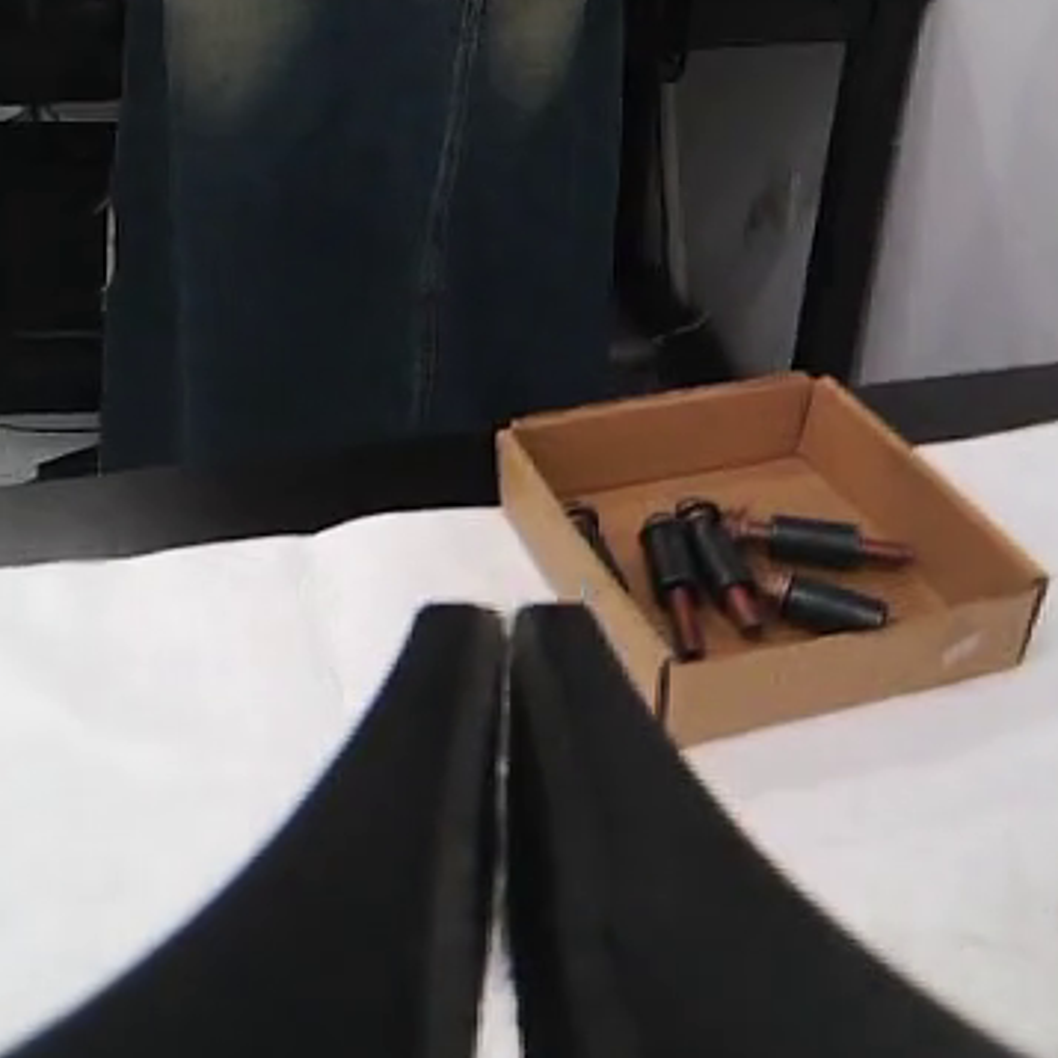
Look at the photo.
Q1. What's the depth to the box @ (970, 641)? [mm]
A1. ~517 millimetres

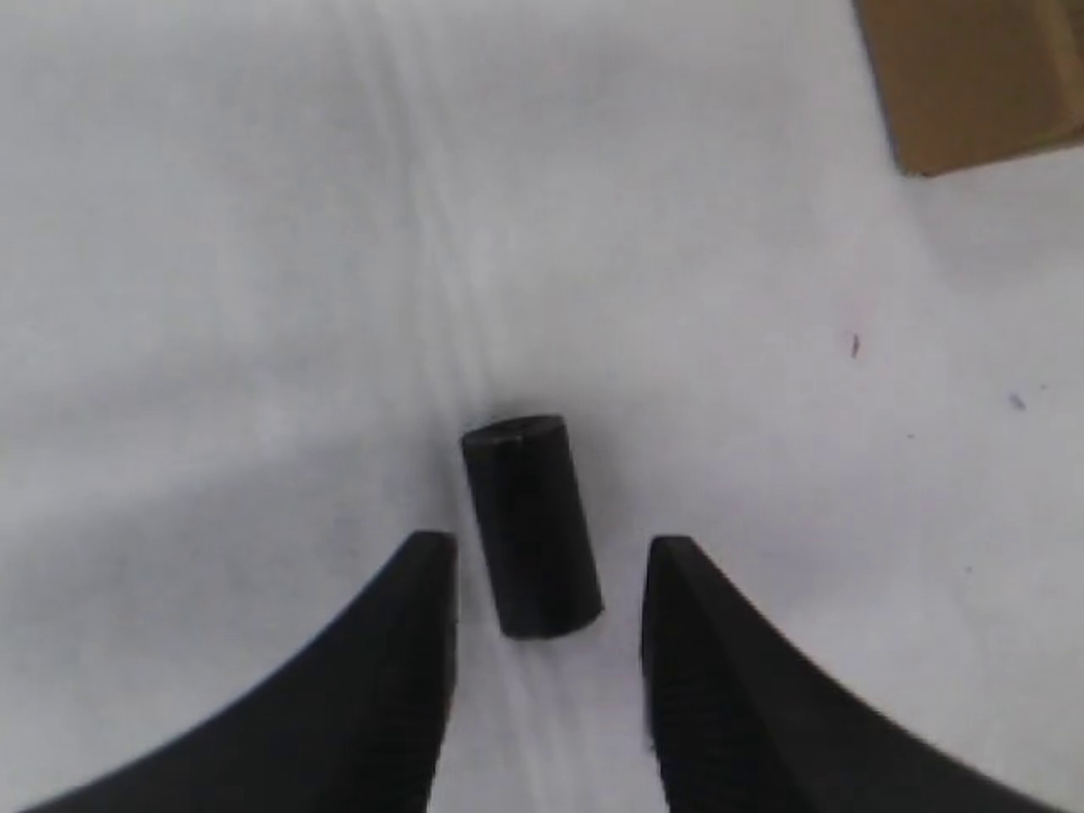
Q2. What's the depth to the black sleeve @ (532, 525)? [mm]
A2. ~130 millimetres

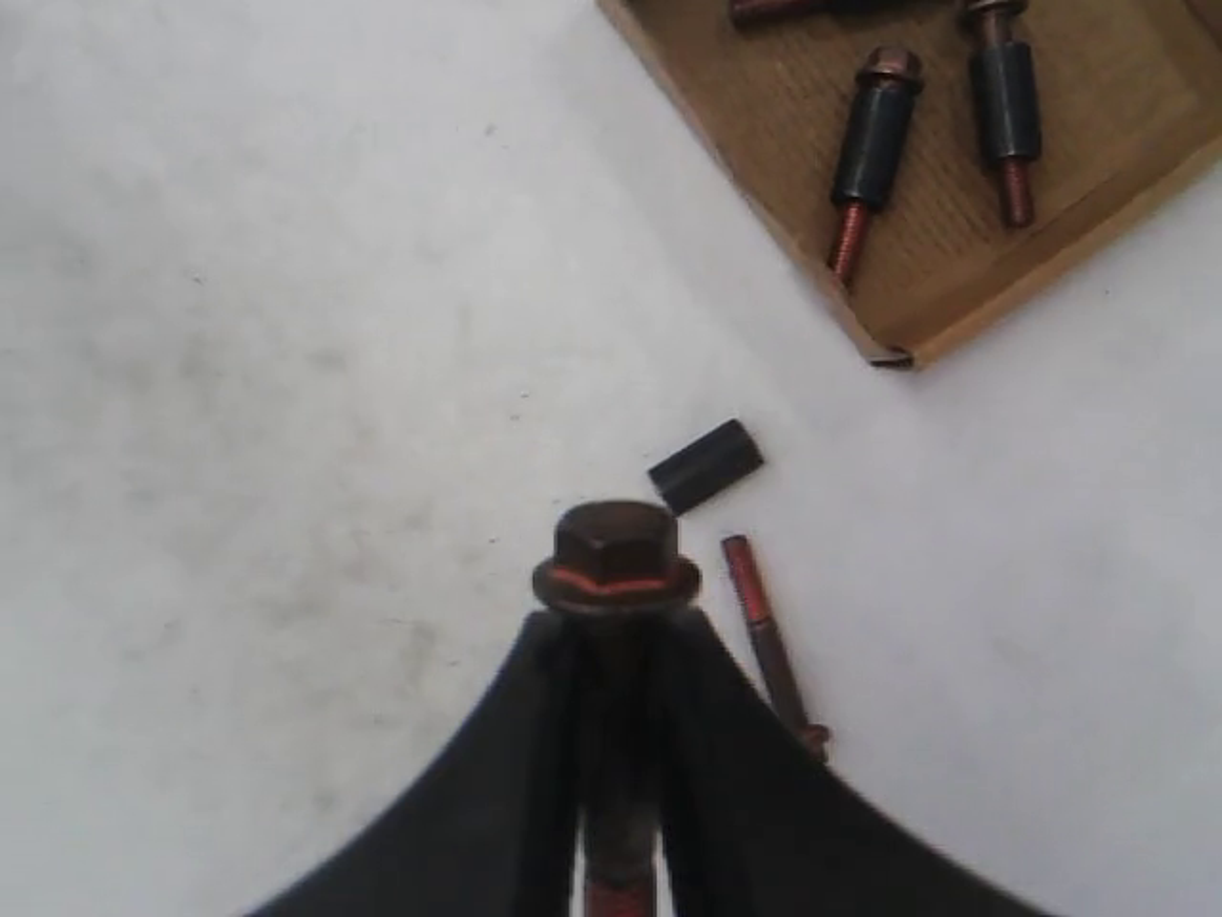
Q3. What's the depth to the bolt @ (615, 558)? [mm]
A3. ~109 millimetres

